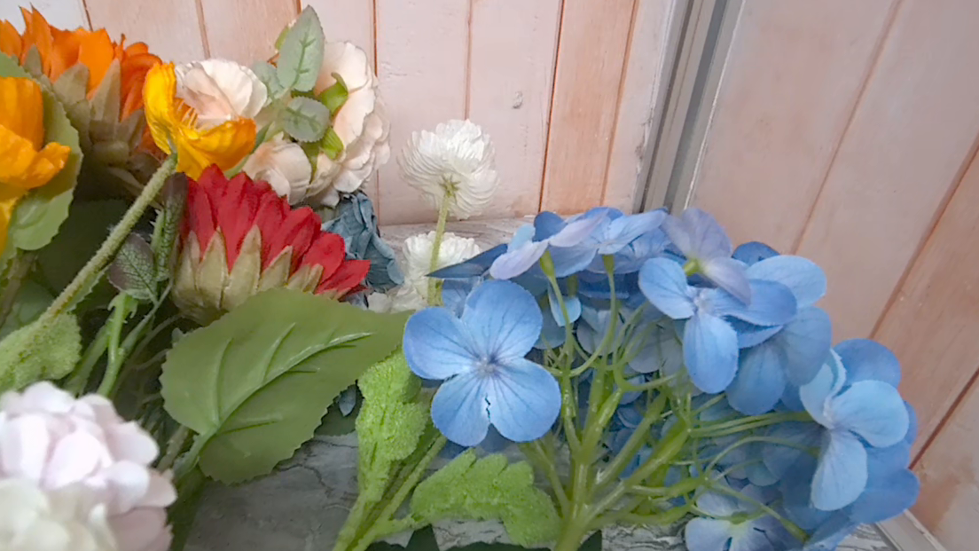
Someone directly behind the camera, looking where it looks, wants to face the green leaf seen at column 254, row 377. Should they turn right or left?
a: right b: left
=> b
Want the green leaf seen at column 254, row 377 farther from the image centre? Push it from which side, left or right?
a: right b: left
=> a
